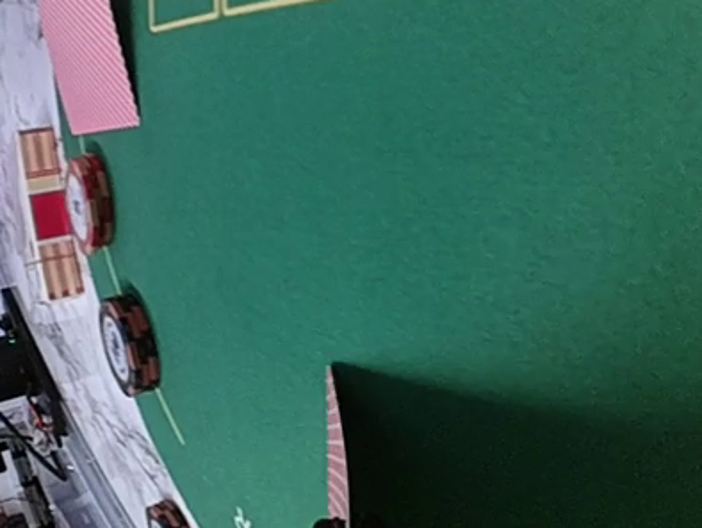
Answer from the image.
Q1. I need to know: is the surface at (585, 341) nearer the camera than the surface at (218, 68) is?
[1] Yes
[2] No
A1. 1

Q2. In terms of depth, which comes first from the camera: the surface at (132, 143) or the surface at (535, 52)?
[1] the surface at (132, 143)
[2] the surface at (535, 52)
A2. 2

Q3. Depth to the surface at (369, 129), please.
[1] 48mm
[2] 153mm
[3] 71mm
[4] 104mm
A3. 4

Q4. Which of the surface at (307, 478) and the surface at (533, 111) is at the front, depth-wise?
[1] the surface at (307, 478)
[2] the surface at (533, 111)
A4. 2

